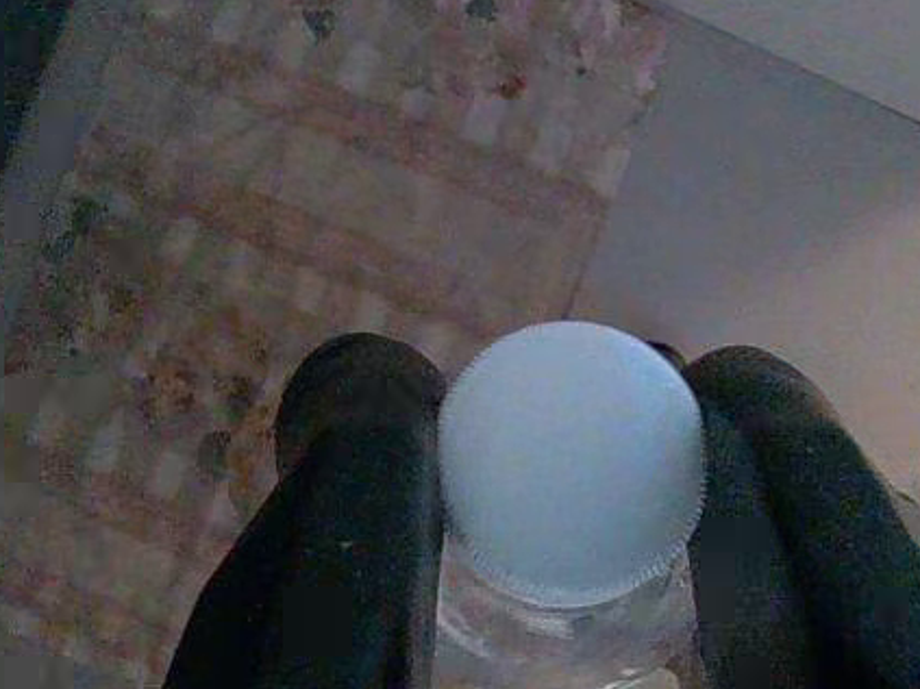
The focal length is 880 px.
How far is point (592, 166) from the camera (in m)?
0.622
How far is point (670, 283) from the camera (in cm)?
62.3
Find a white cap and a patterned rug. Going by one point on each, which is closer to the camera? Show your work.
White cap: pixel (570, 429), depth ≈ 8.5 cm
Patterned rug: pixel (368, 116), depth ≈ 63.4 cm
Compare the depths: 8.5 < 63.4
Closer: white cap
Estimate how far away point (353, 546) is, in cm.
6.5
